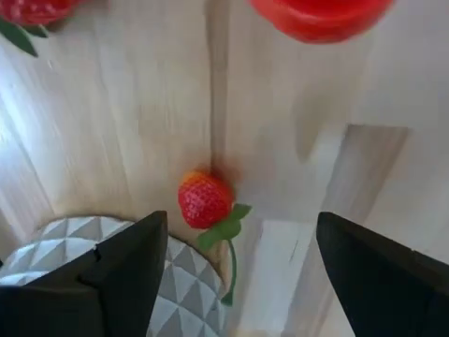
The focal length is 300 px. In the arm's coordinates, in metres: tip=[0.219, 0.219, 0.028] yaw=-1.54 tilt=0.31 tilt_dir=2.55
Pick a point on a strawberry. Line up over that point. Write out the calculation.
Strawberry: pixel (205, 198)
Going straight down, the gripper lands at: (250, 183)
Error right in the picture: about -0.016 m
Error up in the picture: about 0.002 m
Picture right, in the arm's axes = (cos(yaw), sin(yaw)) = (cos(-1.54), sin(-1.54)) = (0.031, -1.000)
Picture up, in the arm's axes = (-sin(yaw), cos(yaw)) = (1.000, 0.031)
Move = error right * picture right + error up * picture up = -0.016 * (0.031, -1.000) + 0.002 * (1.000, 0.031) = (0.002, 0.016) m
New position = tip + move = (0.219, 0.219) + (0.002, 0.016) = (0.221, 0.235) m
Distance to move = sqrt(0.002^2 + 0.016^2) = 0.016 m
Already lined up (within 0.02 m)? 0.016 < 0.02, so yes
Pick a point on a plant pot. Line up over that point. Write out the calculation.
Plant pot: pixel (183, 290)
Going straight down, the gripper lands at: (250, 183)
Error right in the picture: about -0.025 m
Error up in the picture: about -0.044 m
Picture right, in the arm's axes = (cos(yaw), sin(yaw)) = (cos(-1.54), sin(-1.54)) = (0.031, -1.000)
Picture up, in the arm's axes = (-sin(yaw), cos(yaw)) = (1.000, 0.031)
Move = error right * picture right + error up * picture up = -0.025 * (0.031, -1.000) + (-0.044) * (1.000, 0.031) = (-0.045, 0.024) m
New position = tip + move = (0.219, 0.219) + (-0.045, 0.024) = (0.174, 0.243) m
Distance to move = sqrt((-0.045)^2 + 0.024^2) = 0.051 m
Already lined up (within 0.02 m)? 0.051 >= 0.02, so no
